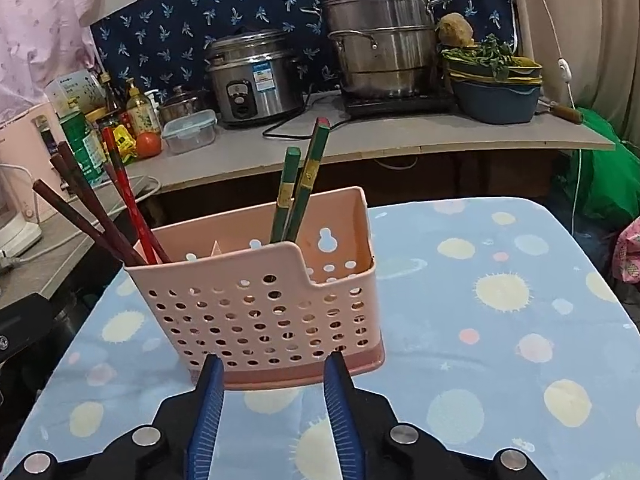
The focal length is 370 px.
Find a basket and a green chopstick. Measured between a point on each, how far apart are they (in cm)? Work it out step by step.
Basket: at (269, 307), depth ~ 27.0 cm
Green chopstick: at (316, 151), depth ~ 19.8 cm
Gap in the image plane ~ 9.6 cm
Depth gap = 27.0 - 19.8 = 7.2 cm
Total distance = sqrt(gap in the image plane**2 + depth gap**2) = sqrt(9.6**2 + 7.2**2) = 12.0 cm
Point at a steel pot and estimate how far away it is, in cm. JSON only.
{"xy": [378, 13], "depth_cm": 65.2}
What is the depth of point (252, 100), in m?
0.89
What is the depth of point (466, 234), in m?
0.43
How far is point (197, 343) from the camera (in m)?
0.31
